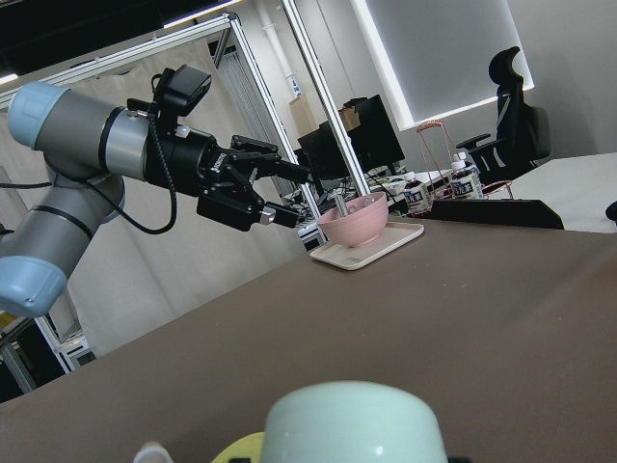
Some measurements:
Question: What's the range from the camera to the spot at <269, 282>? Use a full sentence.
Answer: In this image, the depth of the spot at <269, 282> is roughly 119.8 cm.

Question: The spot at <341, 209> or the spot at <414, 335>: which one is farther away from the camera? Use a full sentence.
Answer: Comparing how far the spot at <341, 209> and the spot at <414, 335> are from the camera, the farther is the spot at <341, 209>.

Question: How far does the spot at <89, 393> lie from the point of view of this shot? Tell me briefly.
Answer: The depth of the spot at <89, 393> is 95.4 cm.

